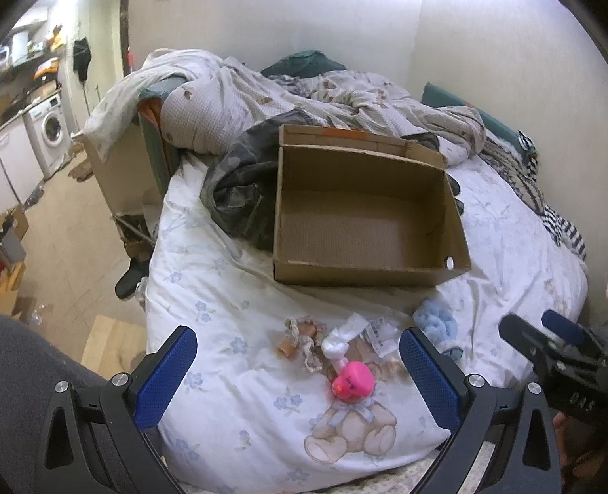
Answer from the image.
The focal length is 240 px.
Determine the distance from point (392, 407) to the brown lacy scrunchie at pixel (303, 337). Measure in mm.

Close to 147 millimeters.

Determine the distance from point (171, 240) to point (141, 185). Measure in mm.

Close to 592 millimeters.

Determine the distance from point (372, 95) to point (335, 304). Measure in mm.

Close to 643 millimeters.

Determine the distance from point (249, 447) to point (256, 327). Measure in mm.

Close to 154 millimeters.

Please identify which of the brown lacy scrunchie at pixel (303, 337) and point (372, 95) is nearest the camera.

That would be the brown lacy scrunchie at pixel (303, 337).

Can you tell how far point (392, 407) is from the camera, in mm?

Maybe 237 millimeters.

